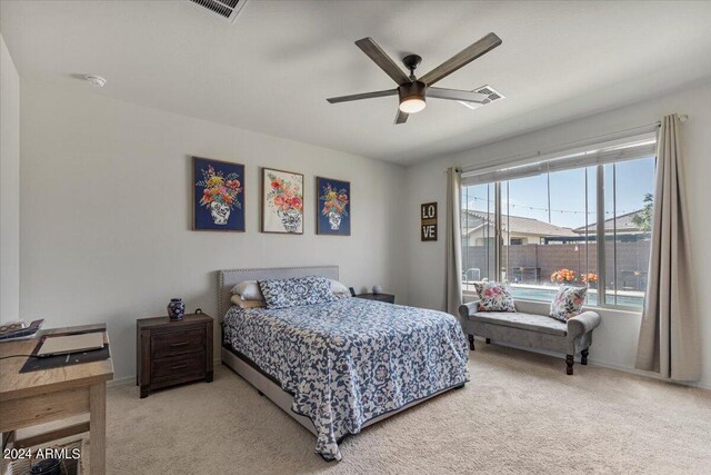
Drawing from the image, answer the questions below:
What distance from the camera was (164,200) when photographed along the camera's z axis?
3.44 meters

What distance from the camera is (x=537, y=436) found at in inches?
89.9

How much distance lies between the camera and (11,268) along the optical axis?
7.95 feet

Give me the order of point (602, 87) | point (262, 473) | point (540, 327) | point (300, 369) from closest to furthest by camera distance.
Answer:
point (262, 473) < point (300, 369) < point (602, 87) < point (540, 327)

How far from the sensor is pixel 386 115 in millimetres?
3594

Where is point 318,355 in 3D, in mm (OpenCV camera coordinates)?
(-251, 795, 2215)

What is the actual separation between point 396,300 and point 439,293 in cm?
77

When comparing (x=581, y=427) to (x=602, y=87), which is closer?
(x=581, y=427)

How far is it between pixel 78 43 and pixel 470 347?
4.88 metres

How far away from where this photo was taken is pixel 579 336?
332 cm

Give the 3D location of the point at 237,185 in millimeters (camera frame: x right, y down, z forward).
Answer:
(-1403, -619, 3891)

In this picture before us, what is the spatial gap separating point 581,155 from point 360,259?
3167 mm

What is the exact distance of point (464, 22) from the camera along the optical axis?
6.93ft

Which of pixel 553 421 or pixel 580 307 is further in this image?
pixel 580 307

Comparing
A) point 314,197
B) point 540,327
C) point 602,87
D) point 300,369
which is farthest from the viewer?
point 314,197

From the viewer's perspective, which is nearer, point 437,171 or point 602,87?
point 602,87

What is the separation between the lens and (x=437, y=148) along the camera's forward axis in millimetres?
4848

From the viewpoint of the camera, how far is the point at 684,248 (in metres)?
3.04

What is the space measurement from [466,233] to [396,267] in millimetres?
1314

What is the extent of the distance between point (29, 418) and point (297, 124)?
3.31 meters

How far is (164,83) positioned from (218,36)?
0.98 meters

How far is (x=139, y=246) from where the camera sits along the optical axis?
3281 mm

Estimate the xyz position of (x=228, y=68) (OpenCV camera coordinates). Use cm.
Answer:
(-102, -136, 264)
